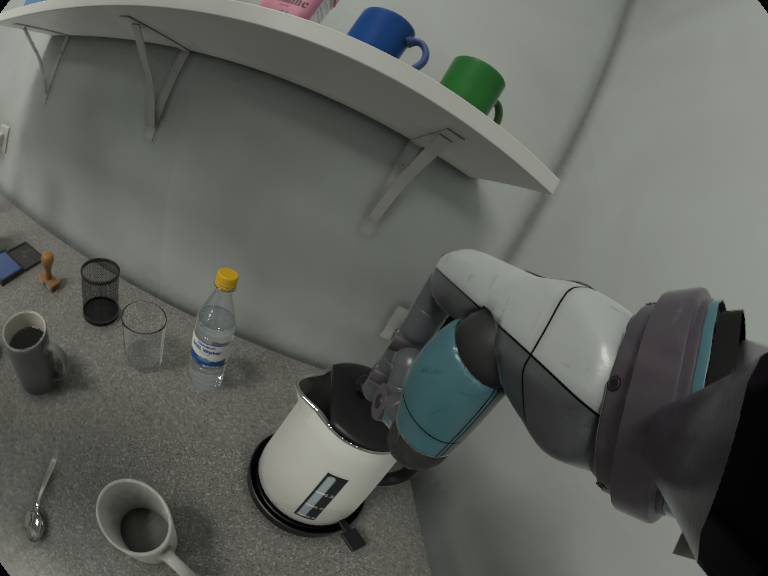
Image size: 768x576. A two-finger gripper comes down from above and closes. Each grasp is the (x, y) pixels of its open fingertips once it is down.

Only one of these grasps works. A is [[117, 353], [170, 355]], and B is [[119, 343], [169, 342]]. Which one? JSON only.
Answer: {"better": "B", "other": "slips"}

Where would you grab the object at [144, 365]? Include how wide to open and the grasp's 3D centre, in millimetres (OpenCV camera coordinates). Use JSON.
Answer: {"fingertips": [[119, 342], [168, 344]], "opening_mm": 84, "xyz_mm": [-366, 85, 320]}

